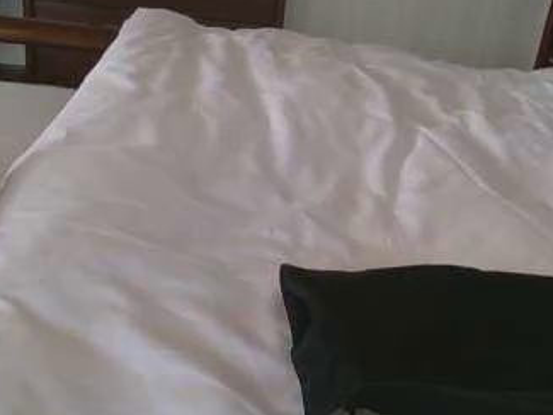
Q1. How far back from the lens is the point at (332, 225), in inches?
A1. Approximately 23.9 inches.

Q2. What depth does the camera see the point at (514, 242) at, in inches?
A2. Approximately 22.9 inches.

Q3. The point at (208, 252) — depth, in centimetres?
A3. Approximately 48.9 centimetres.

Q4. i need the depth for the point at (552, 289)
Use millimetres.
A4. Approximately 456 millimetres.

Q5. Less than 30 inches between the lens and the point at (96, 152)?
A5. Yes.

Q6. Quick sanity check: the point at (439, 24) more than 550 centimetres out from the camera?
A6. No.

